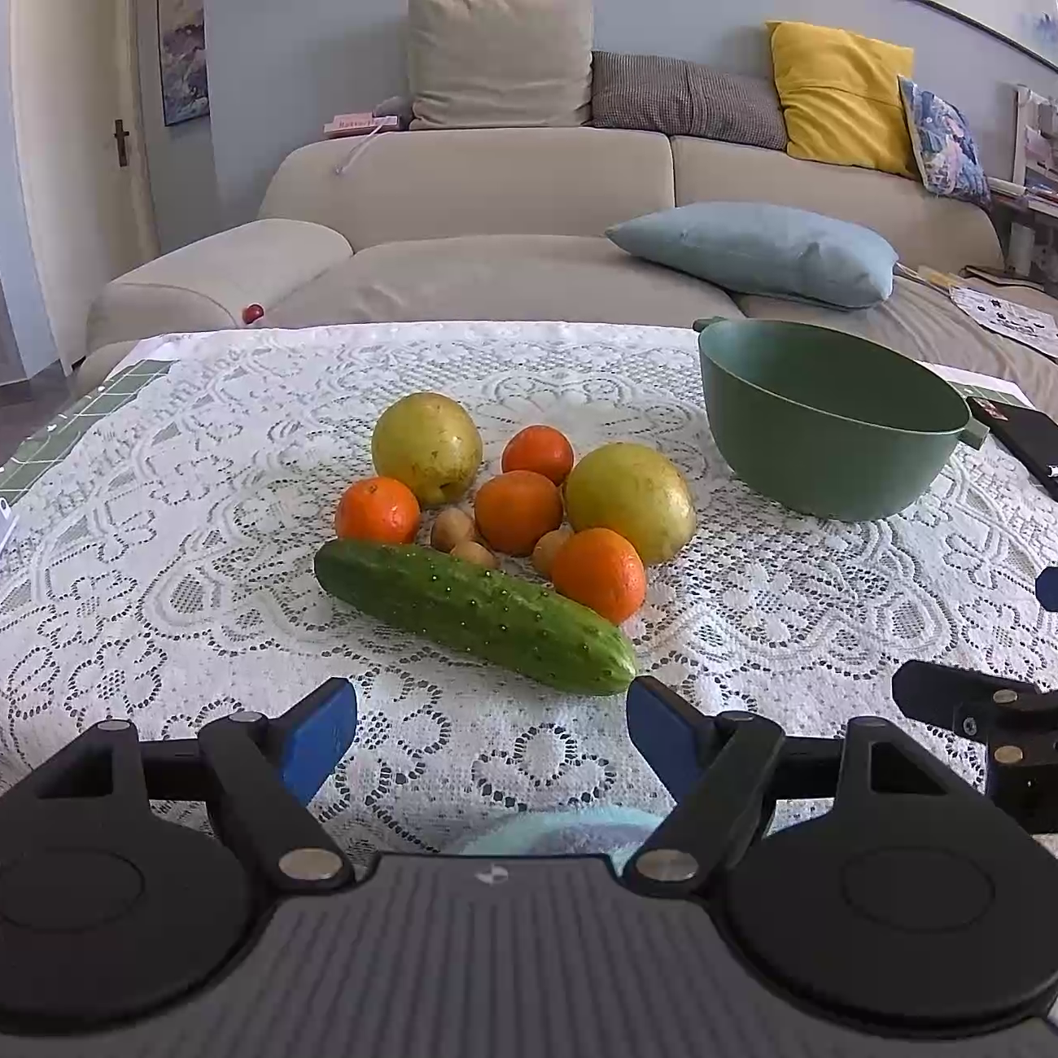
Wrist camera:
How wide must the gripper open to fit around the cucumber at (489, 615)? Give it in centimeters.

3.7 centimeters

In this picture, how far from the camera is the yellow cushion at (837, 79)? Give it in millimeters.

986 millimeters

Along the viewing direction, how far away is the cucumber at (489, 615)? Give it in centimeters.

24.7 centimeters

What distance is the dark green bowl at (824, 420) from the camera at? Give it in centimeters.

28.4 centimeters

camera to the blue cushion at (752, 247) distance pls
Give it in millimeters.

765 millimeters

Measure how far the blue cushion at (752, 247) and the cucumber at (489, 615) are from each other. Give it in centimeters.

80.0 centimeters

